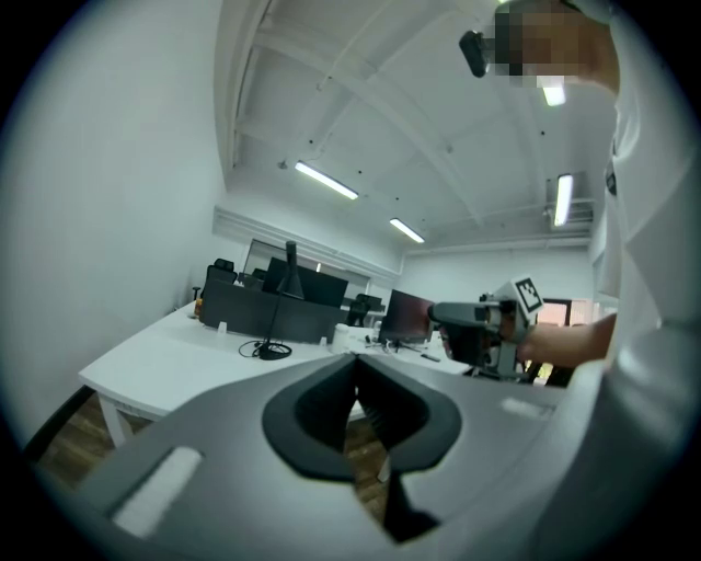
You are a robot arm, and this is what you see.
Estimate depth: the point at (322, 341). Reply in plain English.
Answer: The camera depth at the point at (322, 341) is 1.01 m.
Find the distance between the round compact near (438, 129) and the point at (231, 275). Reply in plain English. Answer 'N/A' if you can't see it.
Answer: N/A
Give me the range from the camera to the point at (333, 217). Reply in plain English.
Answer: The point at (333, 217) is at a depth of 4.09 m.
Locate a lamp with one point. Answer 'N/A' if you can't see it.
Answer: (290, 276)
